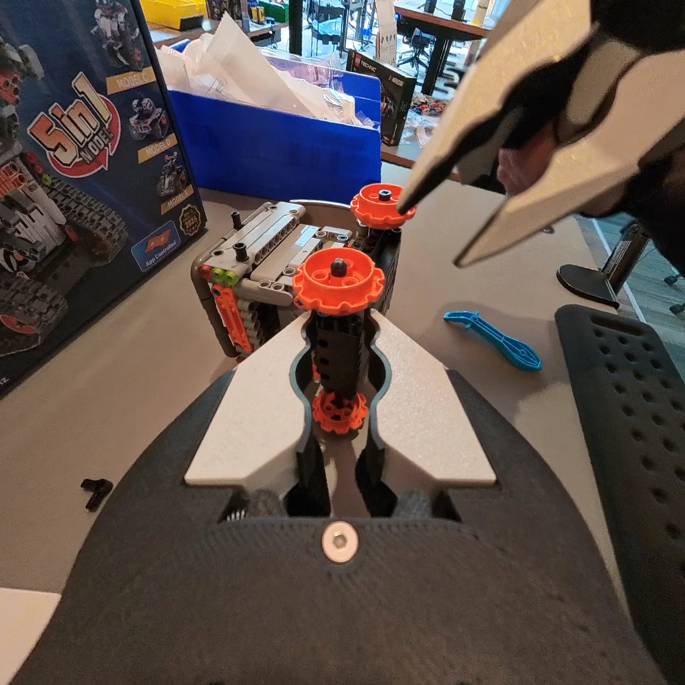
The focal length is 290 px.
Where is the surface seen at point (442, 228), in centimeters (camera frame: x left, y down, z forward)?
(-14.0, -15.9, 40.2)

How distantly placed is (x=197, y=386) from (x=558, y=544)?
0.22m

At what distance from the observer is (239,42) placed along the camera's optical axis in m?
0.26

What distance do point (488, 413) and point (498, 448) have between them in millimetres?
11

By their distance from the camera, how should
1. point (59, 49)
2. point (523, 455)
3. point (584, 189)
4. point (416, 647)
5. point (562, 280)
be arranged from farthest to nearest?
point (562, 280) → point (59, 49) → point (584, 189) → point (523, 455) → point (416, 647)

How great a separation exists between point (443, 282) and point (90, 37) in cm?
33.4

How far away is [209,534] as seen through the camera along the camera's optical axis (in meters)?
0.05

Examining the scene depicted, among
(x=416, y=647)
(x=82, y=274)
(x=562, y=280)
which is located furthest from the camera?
(x=562, y=280)

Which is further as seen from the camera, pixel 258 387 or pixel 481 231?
pixel 481 231

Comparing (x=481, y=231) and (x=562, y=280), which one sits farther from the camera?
(x=562, y=280)

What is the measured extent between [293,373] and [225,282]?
96mm

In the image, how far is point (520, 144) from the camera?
162mm

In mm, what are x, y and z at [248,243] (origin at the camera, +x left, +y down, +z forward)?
(56, -59, 172)

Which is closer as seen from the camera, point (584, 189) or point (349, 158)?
point (584, 189)

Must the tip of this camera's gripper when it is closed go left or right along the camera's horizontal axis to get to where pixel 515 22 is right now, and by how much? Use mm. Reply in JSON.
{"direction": "right", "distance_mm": 70}

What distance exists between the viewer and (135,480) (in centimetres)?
6.3

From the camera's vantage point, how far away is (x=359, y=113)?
0.42 m

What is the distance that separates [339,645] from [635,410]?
313 mm

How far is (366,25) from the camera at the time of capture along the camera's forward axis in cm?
462.5

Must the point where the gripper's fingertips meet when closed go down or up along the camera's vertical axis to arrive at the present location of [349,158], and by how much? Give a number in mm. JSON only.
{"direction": "up", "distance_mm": 194}

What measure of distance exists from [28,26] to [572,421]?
44.1 cm

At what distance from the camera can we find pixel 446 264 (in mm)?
355

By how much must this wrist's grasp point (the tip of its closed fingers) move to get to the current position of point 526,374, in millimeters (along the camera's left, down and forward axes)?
(-172, 46, 117)

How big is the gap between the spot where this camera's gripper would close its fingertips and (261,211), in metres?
0.11

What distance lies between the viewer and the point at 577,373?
0.27m

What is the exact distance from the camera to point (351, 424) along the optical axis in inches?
8.00

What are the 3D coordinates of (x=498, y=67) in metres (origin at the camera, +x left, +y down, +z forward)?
(-0.063, -0.111, 0.116)
